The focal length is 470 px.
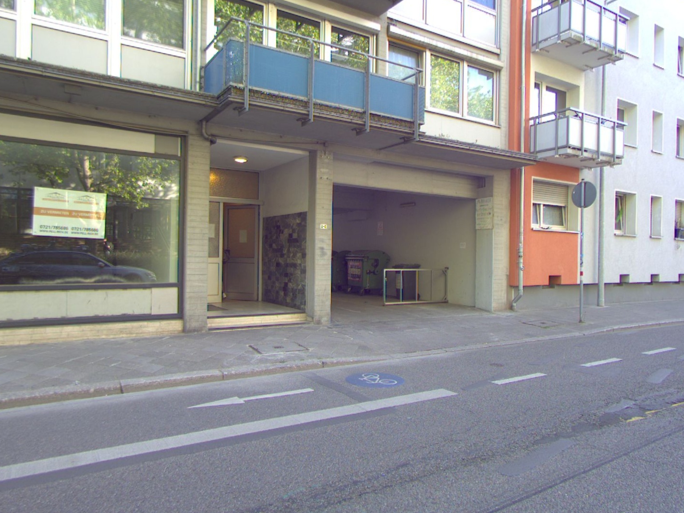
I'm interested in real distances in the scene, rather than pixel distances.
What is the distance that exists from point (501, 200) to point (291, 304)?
628 centimetres

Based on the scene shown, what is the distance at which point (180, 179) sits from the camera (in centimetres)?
789

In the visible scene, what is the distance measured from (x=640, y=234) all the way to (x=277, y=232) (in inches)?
495

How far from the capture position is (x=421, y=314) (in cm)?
1088

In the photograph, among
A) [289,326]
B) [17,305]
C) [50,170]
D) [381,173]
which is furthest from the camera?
[50,170]

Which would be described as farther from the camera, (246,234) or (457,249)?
(457,249)

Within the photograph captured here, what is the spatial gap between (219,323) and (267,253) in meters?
2.91

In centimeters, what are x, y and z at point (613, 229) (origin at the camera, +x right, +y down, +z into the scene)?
(835, -80, 1516)

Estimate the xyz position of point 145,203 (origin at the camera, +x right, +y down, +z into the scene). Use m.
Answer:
(-4.50, -1.15, 10.54)

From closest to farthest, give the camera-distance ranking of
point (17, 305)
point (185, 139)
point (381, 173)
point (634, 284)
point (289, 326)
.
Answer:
point (17, 305), point (185, 139), point (289, 326), point (381, 173), point (634, 284)

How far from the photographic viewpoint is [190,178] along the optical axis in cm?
802

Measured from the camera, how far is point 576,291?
14594mm

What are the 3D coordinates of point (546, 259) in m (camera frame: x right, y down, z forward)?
(5.57, 0.06, 13.32)

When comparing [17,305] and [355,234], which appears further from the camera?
[355,234]

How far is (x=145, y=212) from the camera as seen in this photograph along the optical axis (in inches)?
415

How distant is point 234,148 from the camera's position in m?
9.34

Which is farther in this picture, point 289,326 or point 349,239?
point 349,239

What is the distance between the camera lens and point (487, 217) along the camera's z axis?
1238 centimetres

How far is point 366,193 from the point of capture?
1657cm

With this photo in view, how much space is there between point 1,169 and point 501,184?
43.0 ft

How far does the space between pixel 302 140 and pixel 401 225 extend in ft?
22.4

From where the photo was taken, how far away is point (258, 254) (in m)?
11.4

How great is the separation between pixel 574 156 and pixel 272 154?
8224 millimetres
